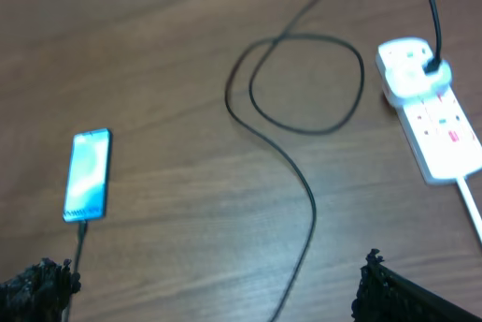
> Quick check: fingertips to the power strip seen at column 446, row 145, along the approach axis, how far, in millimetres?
I'd say 267 mm.
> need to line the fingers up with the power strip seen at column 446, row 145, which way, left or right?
right
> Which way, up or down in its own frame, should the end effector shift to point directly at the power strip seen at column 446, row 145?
Move the gripper down.
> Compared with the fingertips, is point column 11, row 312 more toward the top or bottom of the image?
Point column 11, row 312 is nearer the bottom of the image than the fingertips.
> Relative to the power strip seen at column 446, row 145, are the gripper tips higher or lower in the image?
The gripper tips are lower in the image.
